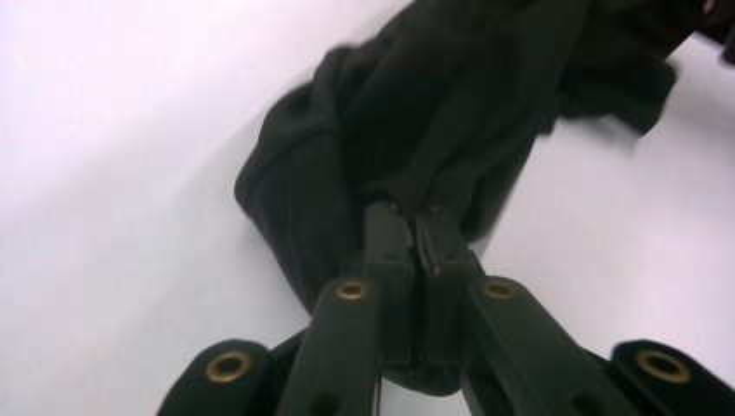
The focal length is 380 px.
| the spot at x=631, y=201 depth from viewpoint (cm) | 23.9 |
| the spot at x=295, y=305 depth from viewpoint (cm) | 15.9 |
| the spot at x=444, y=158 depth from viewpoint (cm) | 14.7 |
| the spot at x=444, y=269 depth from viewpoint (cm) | 7.8 |
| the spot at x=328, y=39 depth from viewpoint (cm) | 26.0 |
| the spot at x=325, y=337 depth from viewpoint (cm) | 6.0 |
